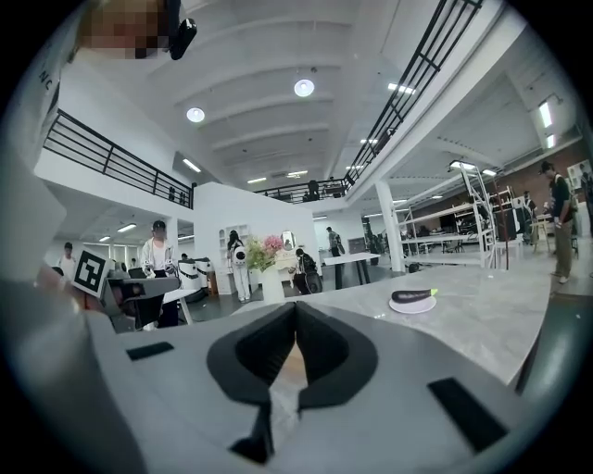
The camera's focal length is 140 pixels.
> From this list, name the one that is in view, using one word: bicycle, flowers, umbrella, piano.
Flowers
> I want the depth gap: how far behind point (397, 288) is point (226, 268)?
Something like 9.6 ft.
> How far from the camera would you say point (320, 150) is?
Point (320, 150) sits about 20.2 ft away.
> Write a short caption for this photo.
Gripper's view of a busy, bright workspace
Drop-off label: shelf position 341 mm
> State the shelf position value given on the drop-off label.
The shelf position on the label is 341 mm.
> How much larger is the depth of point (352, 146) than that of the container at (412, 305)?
17.2 ft.
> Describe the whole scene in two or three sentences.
A wide fisheye view shows a large, bright indoor space with white walls, a curved ceiling and black railings along an upper level. Dark gripper jaws are in the foreground, with a pale tabletop holding a small plate and a bunch of flowers beyond them. Several people are standing around the room in the background.
